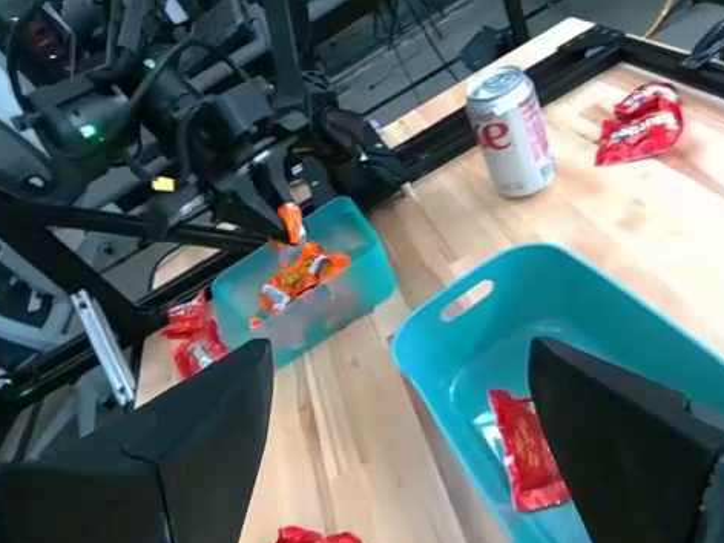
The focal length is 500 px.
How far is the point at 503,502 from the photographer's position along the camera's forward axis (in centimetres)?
31.8

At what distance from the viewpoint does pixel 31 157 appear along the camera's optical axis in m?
2.903

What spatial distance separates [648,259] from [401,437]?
24.9 centimetres

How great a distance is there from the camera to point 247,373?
0.088 metres

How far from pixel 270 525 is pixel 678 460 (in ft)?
1.305

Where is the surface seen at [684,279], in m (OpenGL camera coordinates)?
(0.248, -0.006, -0.380)

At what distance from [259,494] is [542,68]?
0.610 meters

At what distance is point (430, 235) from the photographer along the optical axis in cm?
55.8

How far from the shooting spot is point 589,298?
344mm

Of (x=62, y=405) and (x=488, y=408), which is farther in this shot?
(x=62, y=405)

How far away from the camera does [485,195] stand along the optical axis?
0.560m

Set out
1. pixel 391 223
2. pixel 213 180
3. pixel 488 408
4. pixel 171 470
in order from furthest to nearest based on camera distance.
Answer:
1. pixel 391 223
2. pixel 213 180
3. pixel 488 408
4. pixel 171 470

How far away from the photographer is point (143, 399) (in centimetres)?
59.5

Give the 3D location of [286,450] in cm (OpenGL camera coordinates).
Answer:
(-6.8, -16.0, -44.4)

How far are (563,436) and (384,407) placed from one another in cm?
34.8

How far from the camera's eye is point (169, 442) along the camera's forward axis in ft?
0.204

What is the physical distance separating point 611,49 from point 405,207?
0.321 metres

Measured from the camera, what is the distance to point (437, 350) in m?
0.389

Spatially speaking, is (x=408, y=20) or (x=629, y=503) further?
(x=408, y=20)

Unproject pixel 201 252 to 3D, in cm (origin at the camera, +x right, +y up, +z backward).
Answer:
(-24.8, 3.0, -77.0)

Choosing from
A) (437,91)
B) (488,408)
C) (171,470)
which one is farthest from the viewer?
(437,91)

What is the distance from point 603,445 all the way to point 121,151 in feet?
1.386

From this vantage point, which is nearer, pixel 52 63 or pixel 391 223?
pixel 52 63
